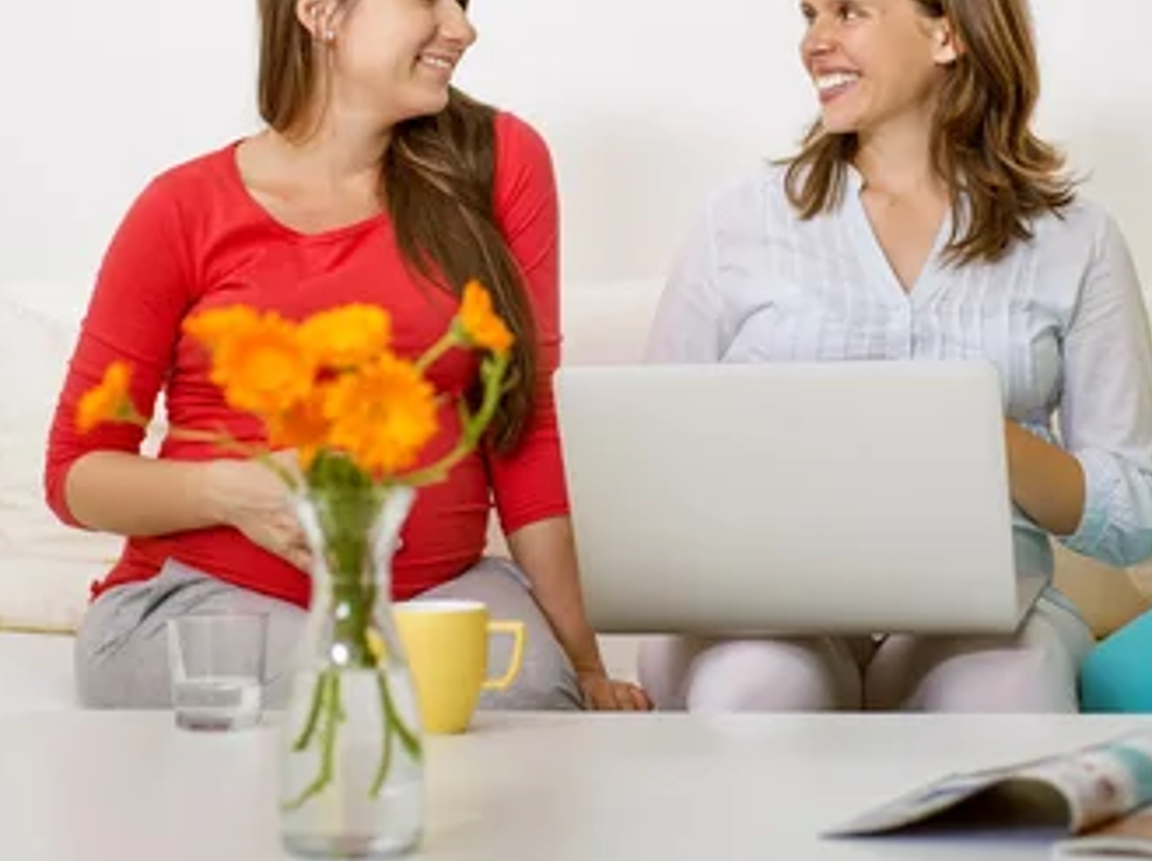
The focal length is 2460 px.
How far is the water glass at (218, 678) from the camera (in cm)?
185.7
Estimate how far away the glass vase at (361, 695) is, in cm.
146.0
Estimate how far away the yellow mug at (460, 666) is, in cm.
184.4
